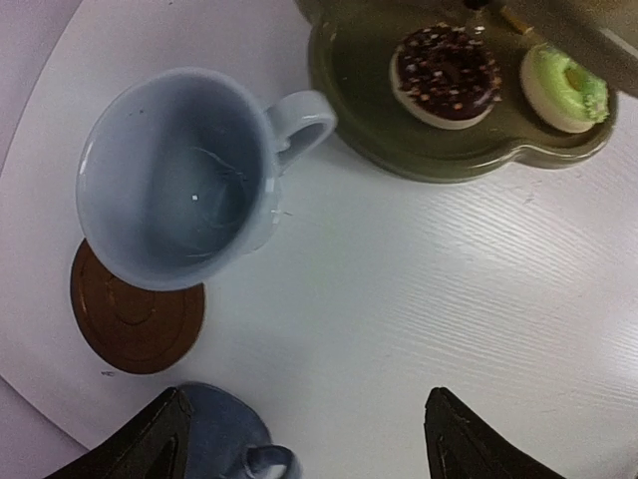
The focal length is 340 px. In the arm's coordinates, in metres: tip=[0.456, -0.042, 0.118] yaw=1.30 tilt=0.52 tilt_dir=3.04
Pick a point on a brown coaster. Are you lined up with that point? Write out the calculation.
Brown coaster: at (141, 329)
Going straight down, the gripper lands at: (325, 333)
Gap right in the image ≈ -0.124 m
Gap up in the image ≈ -0.004 m
Image right, in the arm's axes = (cos(yaw), sin(yaw)) = (cos(1.30), sin(1.30)) = (0.267, 0.964)
Image up, in the arm's axes = (-sin(yaw), cos(yaw)) = (-0.964, 0.267)
Move = gap right * image right + gap up * image up = -0.124 * (0.267, 0.964) + (-0.004) * (-0.964, 0.267) = (-0.029, -0.121) m
New position = tip + move = (0.456, -0.042) + (-0.029, -0.121) = (0.427, -0.163) m
Length of the move = sqrt((-0.029)^2 + (-0.121)^2) = 0.124 m
Lined up (within 0.02 m)? 0.124 >= 0.02, so no
